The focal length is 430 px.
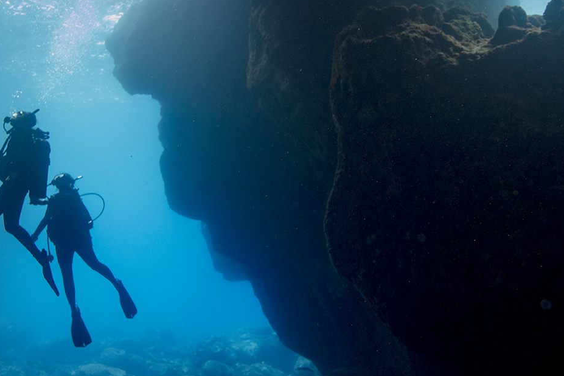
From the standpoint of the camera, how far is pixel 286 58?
7455mm

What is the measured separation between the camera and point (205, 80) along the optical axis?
12586mm

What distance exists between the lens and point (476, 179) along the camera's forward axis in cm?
423

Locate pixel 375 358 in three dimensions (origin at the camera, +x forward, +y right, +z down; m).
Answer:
(9.30, 1.93, 3.51)

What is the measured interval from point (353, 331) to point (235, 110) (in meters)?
6.56

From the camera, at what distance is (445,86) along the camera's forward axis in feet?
14.8

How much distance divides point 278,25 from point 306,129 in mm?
1975

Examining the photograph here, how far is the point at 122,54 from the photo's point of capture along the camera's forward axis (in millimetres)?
14434

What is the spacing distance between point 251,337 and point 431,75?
30.1m

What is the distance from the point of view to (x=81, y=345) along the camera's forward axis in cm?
691

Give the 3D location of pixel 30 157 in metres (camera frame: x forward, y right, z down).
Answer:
(6.97, -4.21, -0.55)

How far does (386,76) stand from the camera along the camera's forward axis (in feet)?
15.6

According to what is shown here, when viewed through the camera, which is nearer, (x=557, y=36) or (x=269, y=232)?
(x=557, y=36)

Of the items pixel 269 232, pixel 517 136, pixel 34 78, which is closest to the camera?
pixel 517 136

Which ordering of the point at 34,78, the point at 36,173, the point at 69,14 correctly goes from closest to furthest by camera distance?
the point at 36,173
the point at 69,14
the point at 34,78

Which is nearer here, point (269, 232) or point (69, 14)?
point (269, 232)

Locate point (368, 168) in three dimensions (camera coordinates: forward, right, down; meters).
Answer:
(4.92, 0.97, -0.25)

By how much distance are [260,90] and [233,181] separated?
4.16 m

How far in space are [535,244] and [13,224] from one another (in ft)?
23.4

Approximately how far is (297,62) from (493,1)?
6353 millimetres

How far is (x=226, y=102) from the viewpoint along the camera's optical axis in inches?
482

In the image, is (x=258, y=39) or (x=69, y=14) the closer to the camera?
(x=258, y=39)

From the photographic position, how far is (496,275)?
4.11 m
